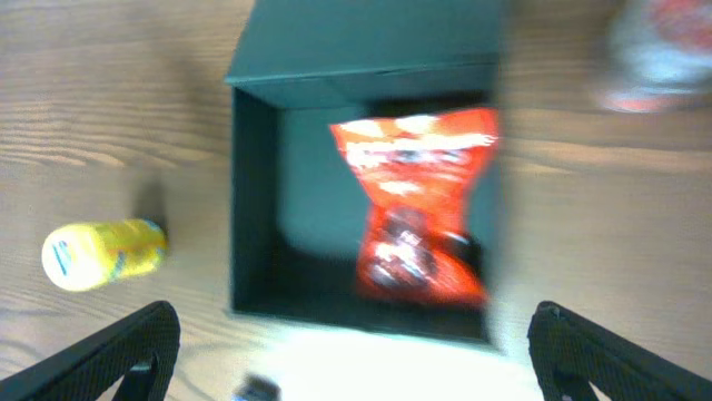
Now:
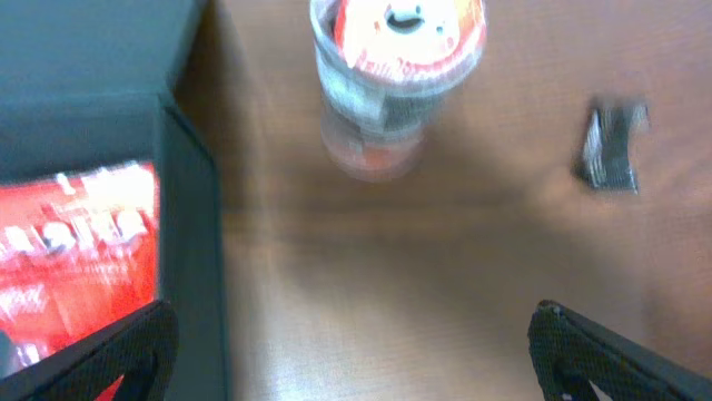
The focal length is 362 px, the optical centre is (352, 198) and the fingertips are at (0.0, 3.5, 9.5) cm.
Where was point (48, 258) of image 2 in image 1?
[413, 164]
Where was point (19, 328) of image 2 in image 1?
[411, 202]
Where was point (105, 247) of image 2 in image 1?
[448, 160]
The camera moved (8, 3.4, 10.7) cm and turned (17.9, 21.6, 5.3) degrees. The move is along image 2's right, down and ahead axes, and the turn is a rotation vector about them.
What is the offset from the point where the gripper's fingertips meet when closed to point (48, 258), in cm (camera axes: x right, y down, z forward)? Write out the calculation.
In image 1: (413, 164)
Lens distortion: small
With the camera's turn undone = (413, 164) rotated by (-17.9, -21.6, -5.3) degrees = (276, 281)
Shift in x = 276 - 48 = 228 px
Pixels from centre = 276 - 352 = -76 px
Depth = (focal length * move right - pixels from centre * move ahead) / shift = (362 * 8 - (-76) * 10.7) / 228 = (2896 - (-813.2)) / 228 = 3709.2 / 228 = 16.3 cm
Right of the camera ≈ -13.9 cm
Down from the camera ≈ 2.7 cm
From the fingertips = (right, down, depth) - fingertips = (-13.9, 2.7, 16.3) - (0.0, 3.5, 9.5) = (-13.9, -0.8, 6.8) cm
Between the fingers? no
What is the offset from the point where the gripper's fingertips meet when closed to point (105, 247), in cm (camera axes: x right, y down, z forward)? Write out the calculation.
In image 1: (448, 160)
Lens distortion: small
With the camera's turn undone = (448, 160) rotated by (-17.9, -21.6, -5.3) degrees = (310, 273)
Shift in x = 310 - 105 = 205 px
Pixels from centre = 310 - 352 = -42 px
Depth = (focal length * move right - pixels from centre * move ahead) / shift = (362 * 8 - (-42) * 10.7) / 205 = (2896 - (-449.4)) / 205 = 3345.4 / 205 = 16.3 cm
Right of the camera ≈ -11.3 cm
Down from the camera ≈ 2.2 cm
From the fingertips = (right, down, depth) - fingertips = (-11.3, 2.2, 16.3) - (0.0, 3.5, 9.5) = (-11.3, -1.3, 6.8) cm
Between the fingers? no
